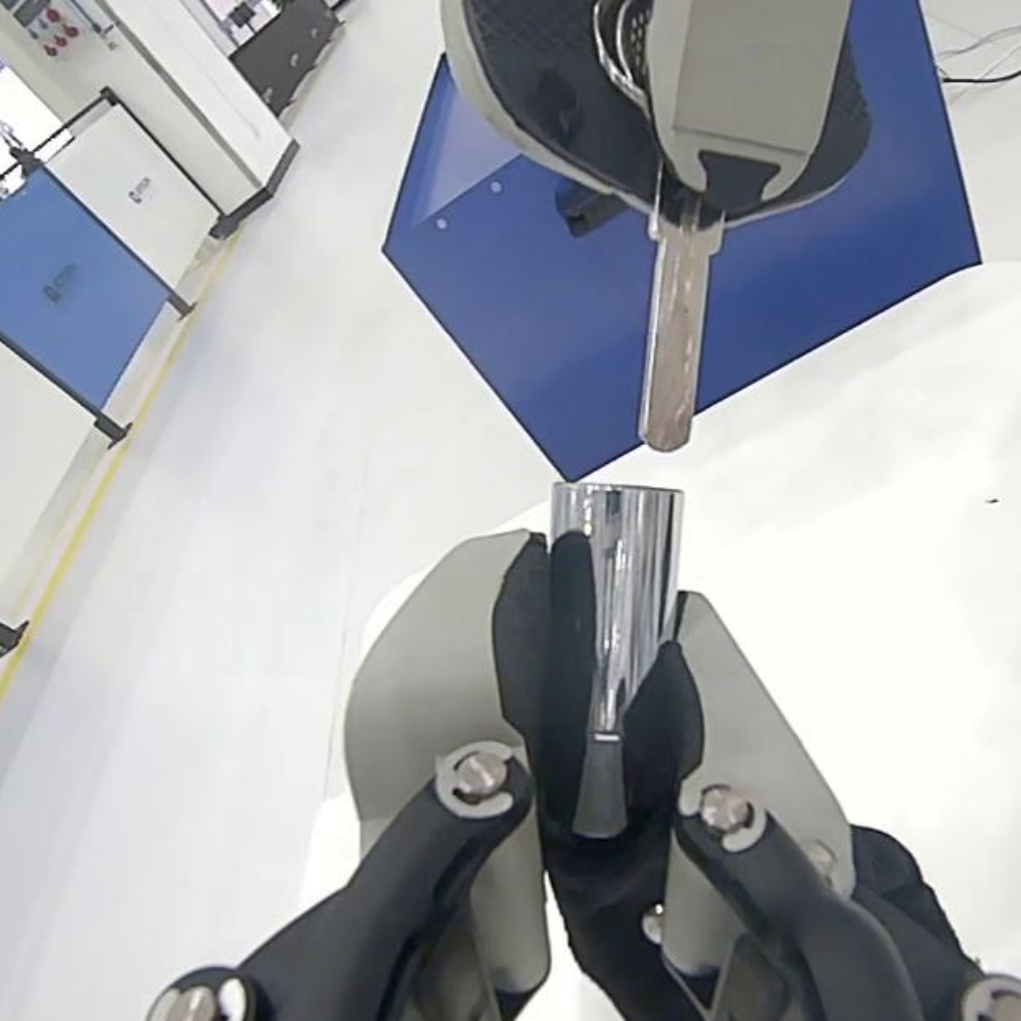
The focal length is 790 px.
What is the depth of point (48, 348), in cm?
379.8
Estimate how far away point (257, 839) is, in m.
1.592
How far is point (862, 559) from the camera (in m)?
0.468
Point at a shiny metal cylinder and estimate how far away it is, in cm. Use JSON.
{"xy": [628, 527], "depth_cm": 11.2}
